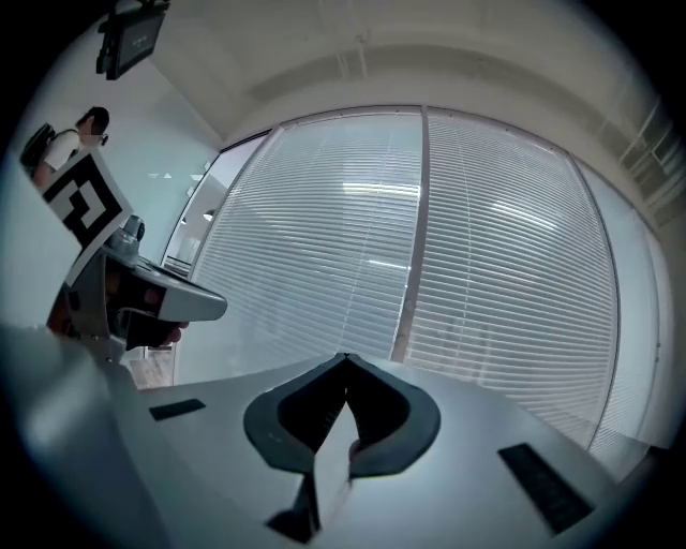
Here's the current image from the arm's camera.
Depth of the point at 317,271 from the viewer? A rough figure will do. 49 cm.
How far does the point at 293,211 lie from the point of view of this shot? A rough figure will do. Depth: 59 cm.
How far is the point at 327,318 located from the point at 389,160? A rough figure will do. About 62 cm, straight-line.
